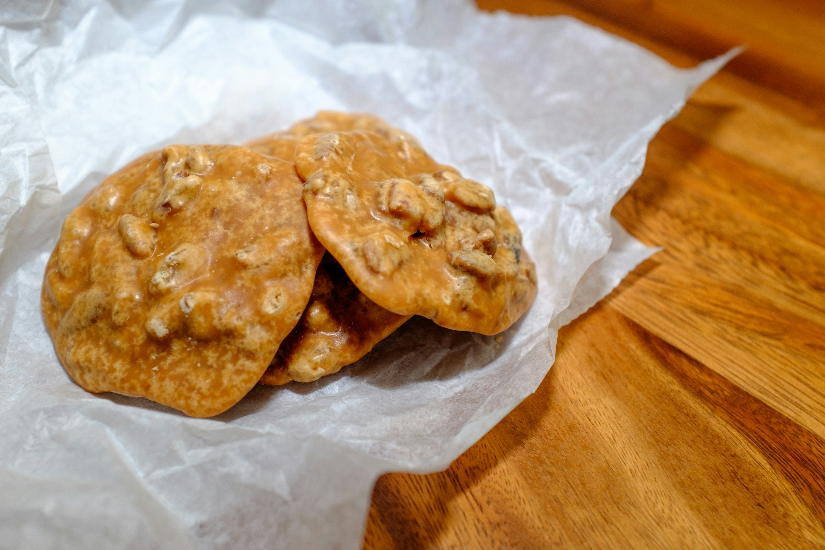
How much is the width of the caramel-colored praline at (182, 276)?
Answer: 7.5 cm
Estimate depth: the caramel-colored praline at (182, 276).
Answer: 19.2 cm
